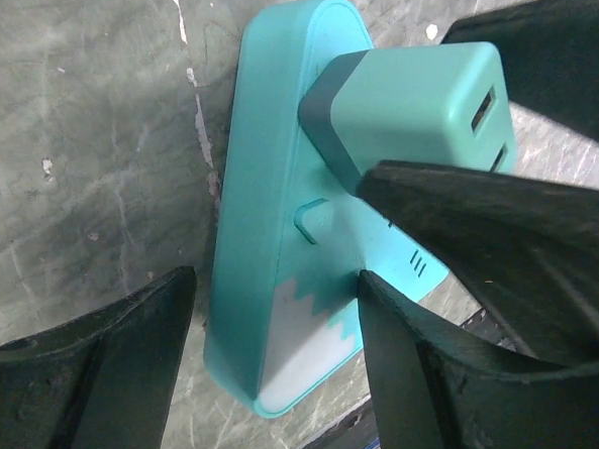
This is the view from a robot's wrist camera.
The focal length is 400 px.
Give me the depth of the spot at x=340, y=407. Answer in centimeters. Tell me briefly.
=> Measured from the camera, the spot at x=340, y=407 is 26.0 cm away.
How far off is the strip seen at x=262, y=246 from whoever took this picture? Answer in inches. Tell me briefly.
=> The strip seen at x=262, y=246 lies at roughly 4.7 in from the camera.
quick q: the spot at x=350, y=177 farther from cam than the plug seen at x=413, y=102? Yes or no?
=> yes
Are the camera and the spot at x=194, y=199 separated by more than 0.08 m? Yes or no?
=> yes
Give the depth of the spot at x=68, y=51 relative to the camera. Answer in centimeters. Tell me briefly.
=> The z-distance from the camera to the spot at x=68, y=51 is 10.4 cm.
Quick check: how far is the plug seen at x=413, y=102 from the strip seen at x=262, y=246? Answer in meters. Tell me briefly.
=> Going straight from the plug seen at x=413, y=102 to the strip seen at x=262, y=246 covers 0.059 m.
